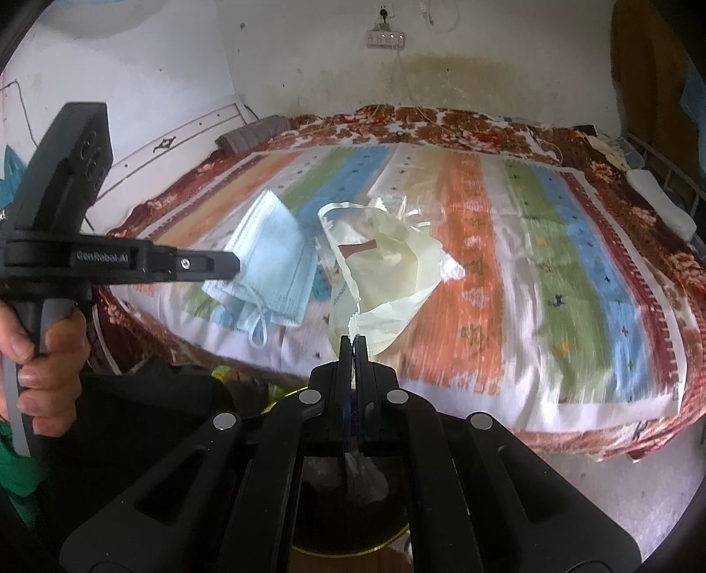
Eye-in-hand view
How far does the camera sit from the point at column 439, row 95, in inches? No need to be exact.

40 inches

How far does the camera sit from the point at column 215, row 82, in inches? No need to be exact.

45 inches

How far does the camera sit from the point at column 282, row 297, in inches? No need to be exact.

8 inches

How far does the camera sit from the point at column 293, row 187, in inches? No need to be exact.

29 inches

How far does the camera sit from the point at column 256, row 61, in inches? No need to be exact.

44 inches

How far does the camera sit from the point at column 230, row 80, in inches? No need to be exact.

48 inches

